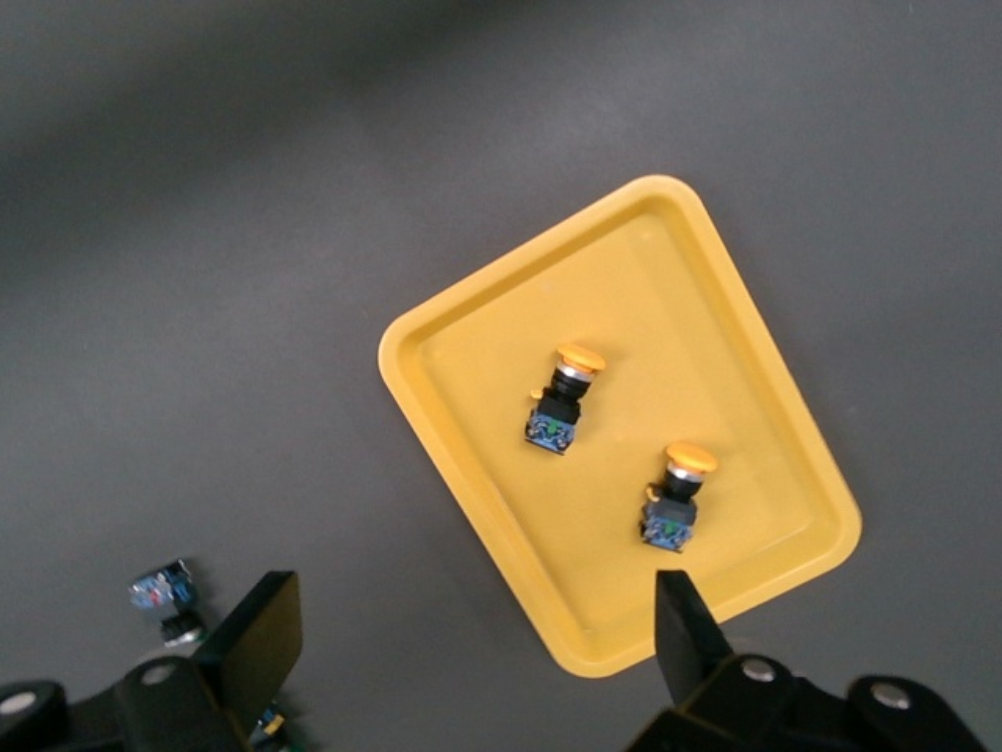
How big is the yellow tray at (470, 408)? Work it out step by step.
Physical size: about 30.2 cm
Opposite edges: (520, 247), (689, 574)
Size in pixels = sqrt((689 - 520)^2 + (574 - 247)^2) = 368 px
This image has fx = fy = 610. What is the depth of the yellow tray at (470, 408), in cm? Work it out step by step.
Distance = focal length * physical size / size in pixels = 610 * 30.2 / 368 = 50.1 cm
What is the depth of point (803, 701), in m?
0.10
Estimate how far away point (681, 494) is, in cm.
46.1
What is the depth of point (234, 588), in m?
0.53
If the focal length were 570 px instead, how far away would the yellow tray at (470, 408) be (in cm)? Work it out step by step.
Distance = focal length * physical size / size in pixels = 570 * 30.2 / 368 = 46.8 cm
